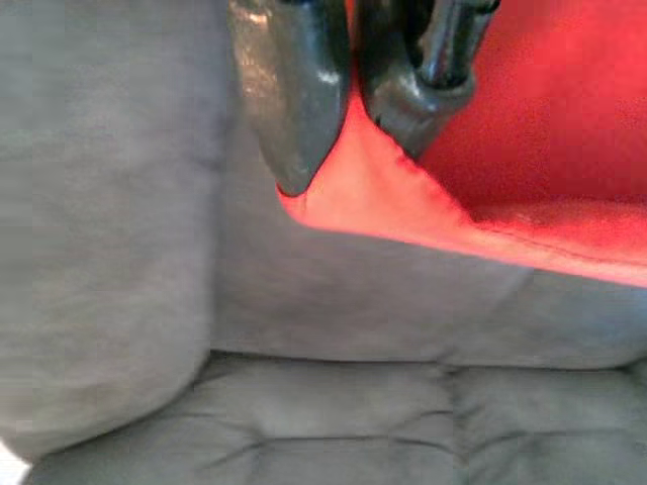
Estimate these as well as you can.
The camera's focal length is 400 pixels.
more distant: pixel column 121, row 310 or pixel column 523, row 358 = pixel column 523, row 358
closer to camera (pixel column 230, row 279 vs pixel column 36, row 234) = pixel column 36, row 234
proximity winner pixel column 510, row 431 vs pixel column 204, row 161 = pixel column 204, row 161
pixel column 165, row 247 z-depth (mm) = 383
